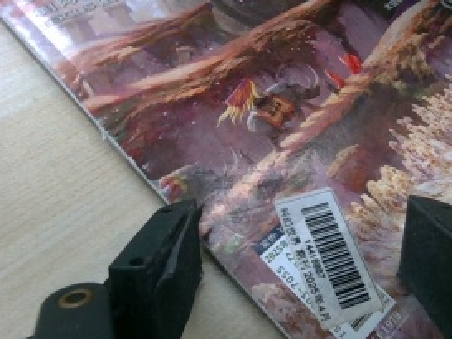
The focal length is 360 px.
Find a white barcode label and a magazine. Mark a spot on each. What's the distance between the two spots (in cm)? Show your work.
White barcode label: pixel (330, 262), depth ≈ 10.4 cm
Magazine: pixel (322, 108), depth ≈ 13.1 cm
Offset in the image plane ≈ 5.1 cm
Depth offset = 13.1 - 10.4 = 2.7 cm
Distance = √(offset in the image plane² + depth offset²) = √(5.1² + 2.7²) = 5.8 cm
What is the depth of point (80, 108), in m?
0.129
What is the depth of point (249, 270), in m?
0.101
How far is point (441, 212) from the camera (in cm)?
8.2
